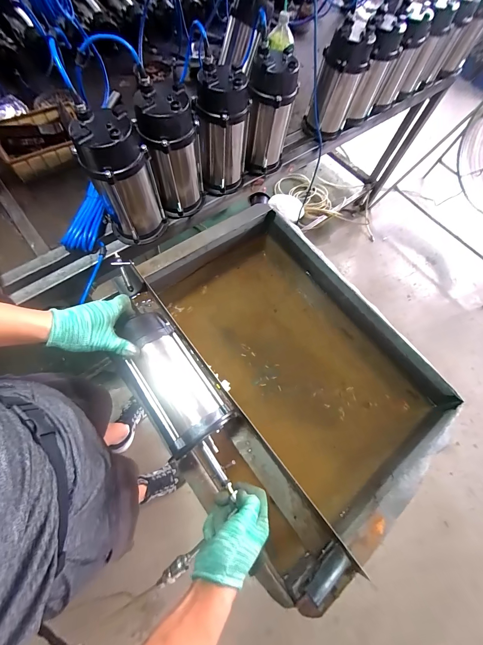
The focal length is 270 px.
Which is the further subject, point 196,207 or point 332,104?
point 332,104

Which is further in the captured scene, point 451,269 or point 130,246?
point 451,269

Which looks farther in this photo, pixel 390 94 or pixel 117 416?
pixel 117 416

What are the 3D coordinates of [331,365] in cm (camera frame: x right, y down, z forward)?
(26.4, 12.6, 79.3)

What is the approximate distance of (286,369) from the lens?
0.789 meters

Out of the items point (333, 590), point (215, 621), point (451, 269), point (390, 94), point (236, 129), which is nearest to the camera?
point (215, 621)

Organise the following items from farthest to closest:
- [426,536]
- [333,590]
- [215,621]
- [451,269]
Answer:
[451,269]
[426,536]
[333,590]
[215,621]

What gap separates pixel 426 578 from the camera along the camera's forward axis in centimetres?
105.5

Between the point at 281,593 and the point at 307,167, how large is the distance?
2270 millimetres

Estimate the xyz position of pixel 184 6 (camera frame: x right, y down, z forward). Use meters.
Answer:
(-0.218, -1.196, 1.023)

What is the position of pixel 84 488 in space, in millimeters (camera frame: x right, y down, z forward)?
(-219, 232, 377)

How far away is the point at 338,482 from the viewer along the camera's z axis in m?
0.689

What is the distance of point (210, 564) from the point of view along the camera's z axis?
1.119ft

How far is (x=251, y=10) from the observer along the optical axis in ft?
2.404

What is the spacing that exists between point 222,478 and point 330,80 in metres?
1.032

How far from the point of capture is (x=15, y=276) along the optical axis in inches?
24.95

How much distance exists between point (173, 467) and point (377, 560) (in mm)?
899

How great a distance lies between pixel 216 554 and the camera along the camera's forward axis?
343 millimetres

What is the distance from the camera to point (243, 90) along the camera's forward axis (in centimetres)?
58.2

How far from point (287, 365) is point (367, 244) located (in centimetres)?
128.8

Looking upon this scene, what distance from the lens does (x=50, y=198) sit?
2.402ft

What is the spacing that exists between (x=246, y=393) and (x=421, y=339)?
120.0 cm

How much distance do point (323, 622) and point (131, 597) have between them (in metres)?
0.738
